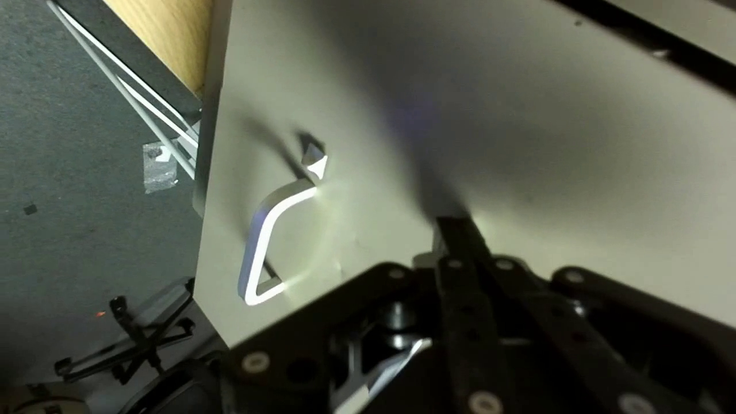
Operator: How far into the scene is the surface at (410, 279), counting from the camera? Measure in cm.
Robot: 12.3 cm
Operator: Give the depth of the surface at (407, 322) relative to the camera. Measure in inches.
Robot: 4.8 in
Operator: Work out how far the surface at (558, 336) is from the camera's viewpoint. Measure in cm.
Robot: 8.9 cm
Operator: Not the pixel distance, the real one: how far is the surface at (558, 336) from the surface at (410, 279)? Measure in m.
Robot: 0.045 m
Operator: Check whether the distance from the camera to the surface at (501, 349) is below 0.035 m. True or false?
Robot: False
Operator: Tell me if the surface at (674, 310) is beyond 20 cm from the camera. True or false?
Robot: False
